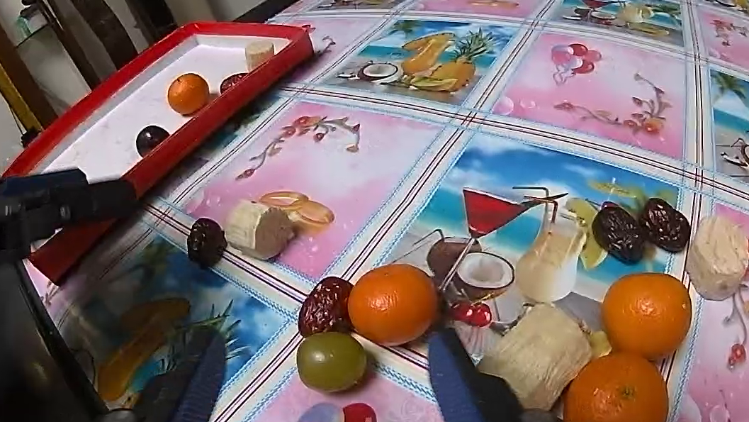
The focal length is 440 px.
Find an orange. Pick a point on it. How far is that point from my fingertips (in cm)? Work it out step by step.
Where the fingertips would meet: at (328, 343), depth ≈ 12.9 cm
Orange: at (392, 304), depth ≈ 15.5 cm
Forward = object depth - fingertip depth = 15.5 - 12.9 = 2.6 cm
Right of the fingertips ≈ 2.3 cm
Down from the fingertips ≈ -0.7 cm
Total distance = √(forward² + right² + down²) = √(2.6² + 2.3² + (-0.7)²) = 3.5 cm
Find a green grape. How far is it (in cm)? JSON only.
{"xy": [331, 359], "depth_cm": 15.4}
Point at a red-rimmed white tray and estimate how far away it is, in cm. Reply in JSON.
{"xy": [87, 132], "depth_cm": 41.7}
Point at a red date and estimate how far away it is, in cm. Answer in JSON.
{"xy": [324, 304], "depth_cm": 17.5}
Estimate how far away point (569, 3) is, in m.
0.34
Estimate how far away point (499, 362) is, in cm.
12.8
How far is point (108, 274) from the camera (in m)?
0.26
